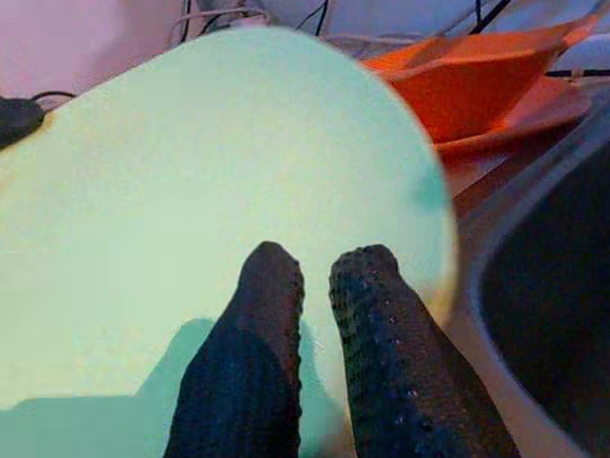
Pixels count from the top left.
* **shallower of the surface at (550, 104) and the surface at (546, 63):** the surface at (546, 63)
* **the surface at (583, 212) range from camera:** 11 in
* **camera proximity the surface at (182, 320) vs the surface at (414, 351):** the surface at (414, 351)
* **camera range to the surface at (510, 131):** 11 in
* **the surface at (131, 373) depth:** 5 in
